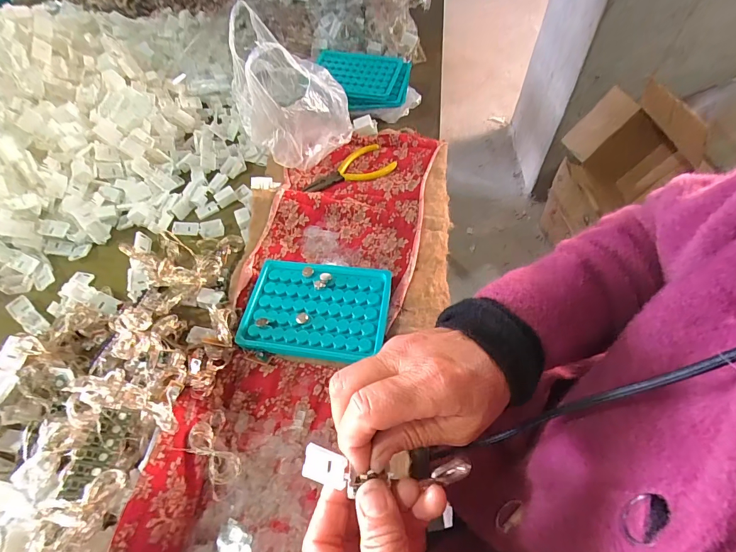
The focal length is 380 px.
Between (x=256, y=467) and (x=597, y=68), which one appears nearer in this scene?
(x=256, y=467)

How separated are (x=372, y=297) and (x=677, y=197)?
25.8cm

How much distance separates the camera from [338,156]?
50.8 cm

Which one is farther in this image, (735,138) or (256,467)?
(735,138)

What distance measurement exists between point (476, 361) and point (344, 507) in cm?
11.6

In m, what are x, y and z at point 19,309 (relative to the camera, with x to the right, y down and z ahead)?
(-0.368, 0.035, 0.399)

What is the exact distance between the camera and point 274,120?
1.337 ft

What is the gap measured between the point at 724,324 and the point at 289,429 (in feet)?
0.994

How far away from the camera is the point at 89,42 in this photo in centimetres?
52.0

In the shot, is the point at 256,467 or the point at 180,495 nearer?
the point at 180,495

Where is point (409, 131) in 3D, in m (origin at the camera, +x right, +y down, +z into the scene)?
(0.058, -0.200, 0.524)

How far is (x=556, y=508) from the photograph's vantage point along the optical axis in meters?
0.261

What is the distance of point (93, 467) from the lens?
25.9 centimetres

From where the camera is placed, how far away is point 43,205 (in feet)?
1.455

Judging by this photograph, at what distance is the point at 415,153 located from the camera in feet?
1.645

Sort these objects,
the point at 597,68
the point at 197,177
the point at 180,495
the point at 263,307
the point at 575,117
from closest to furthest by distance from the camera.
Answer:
the point at 180,495 < the point at 263,307 < the point at 197,177 < the point at 597,68 < the point at 575,117

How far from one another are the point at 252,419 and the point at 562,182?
114.5cm

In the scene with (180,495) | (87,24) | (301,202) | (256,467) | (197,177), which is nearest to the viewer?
(180,495)

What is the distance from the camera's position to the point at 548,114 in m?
1.254

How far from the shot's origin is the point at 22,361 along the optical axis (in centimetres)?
33.4

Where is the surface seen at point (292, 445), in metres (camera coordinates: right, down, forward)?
(-0.061, 0.137, 0.306)

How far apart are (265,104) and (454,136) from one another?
5.997 ft

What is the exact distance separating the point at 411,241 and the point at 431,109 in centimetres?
24.8
